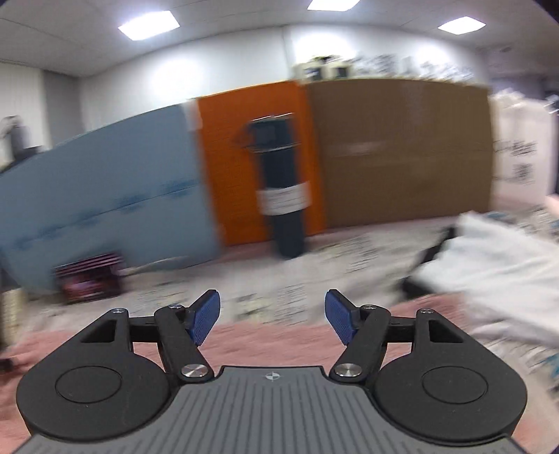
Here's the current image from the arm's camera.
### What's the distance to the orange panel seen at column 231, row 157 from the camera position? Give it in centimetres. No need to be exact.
44

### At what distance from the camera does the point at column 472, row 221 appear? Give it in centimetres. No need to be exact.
32

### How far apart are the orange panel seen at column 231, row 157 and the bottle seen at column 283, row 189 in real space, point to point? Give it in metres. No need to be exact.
0.13

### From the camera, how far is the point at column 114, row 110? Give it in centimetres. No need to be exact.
321

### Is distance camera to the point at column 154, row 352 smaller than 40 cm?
yep

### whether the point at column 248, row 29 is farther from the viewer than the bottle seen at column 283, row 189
yep

